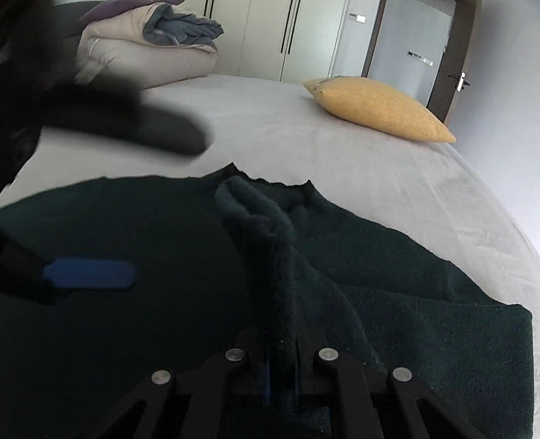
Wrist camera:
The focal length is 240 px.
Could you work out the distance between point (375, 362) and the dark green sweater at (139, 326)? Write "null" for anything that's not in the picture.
16.1 cm
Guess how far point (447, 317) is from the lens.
15.9 cm
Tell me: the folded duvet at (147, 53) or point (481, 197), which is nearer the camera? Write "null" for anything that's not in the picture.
Point (481, 197)
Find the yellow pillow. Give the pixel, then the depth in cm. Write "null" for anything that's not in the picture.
(381, 105), 58.9 cm
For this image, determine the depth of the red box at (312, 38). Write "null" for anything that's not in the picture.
null
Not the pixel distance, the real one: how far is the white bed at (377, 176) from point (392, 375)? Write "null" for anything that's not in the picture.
37.1 cm
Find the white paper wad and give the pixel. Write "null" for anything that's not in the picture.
null
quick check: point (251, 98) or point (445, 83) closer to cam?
Point (251, 98)
